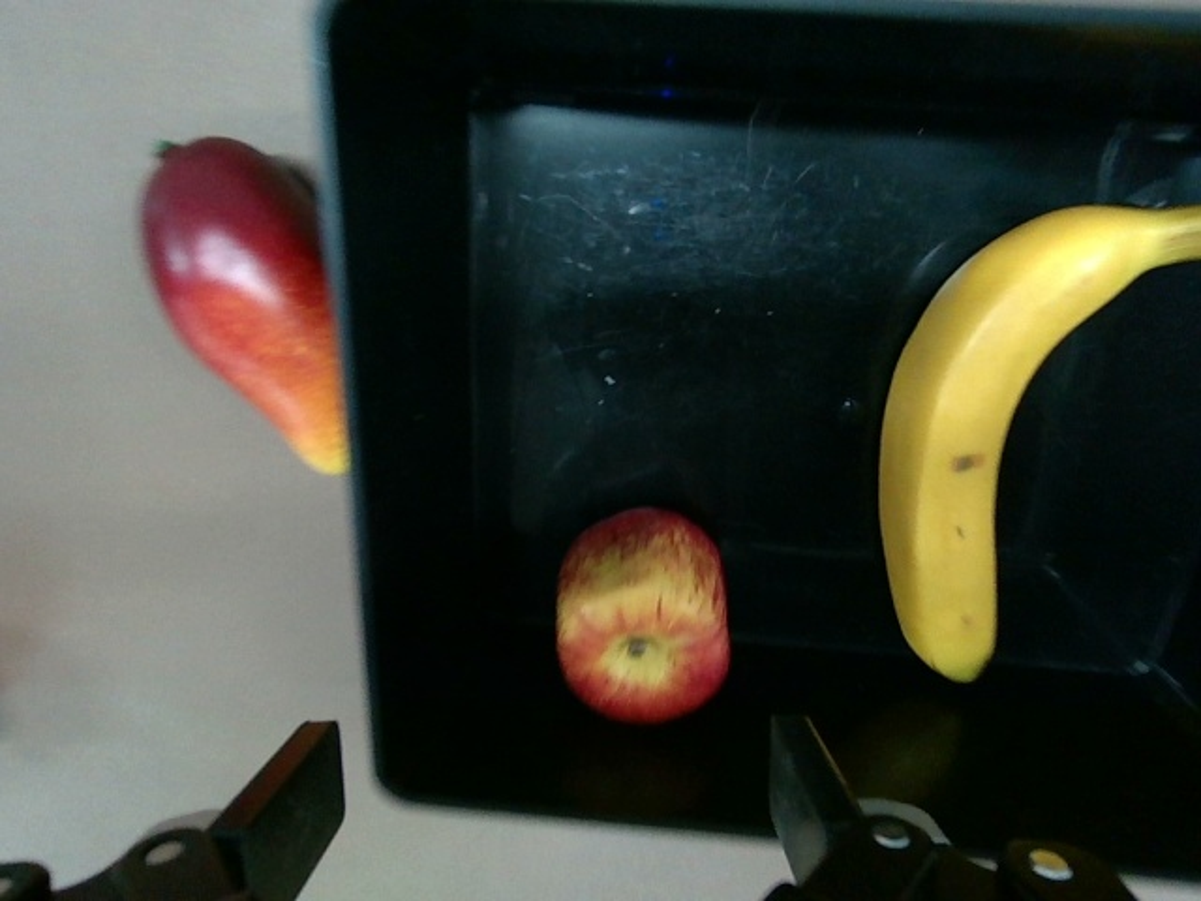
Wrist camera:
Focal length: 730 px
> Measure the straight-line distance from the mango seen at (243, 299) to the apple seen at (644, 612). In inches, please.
Approximately 6.6 inches.
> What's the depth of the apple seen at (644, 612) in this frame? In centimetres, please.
Roughly 25.1 centimetres.
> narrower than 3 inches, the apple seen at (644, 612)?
Yes
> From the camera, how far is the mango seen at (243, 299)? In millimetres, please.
It's about 230 millimetres away.
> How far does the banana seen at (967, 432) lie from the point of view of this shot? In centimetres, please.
Roughly 24.7 centimetres.
